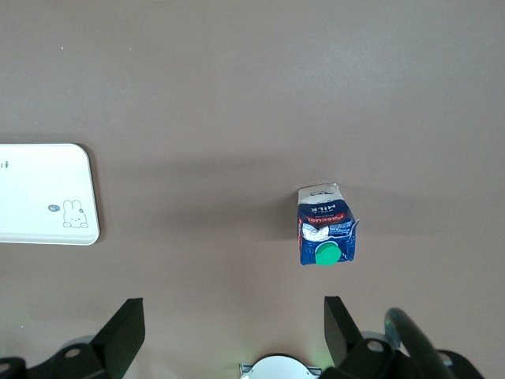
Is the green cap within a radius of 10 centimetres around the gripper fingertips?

no

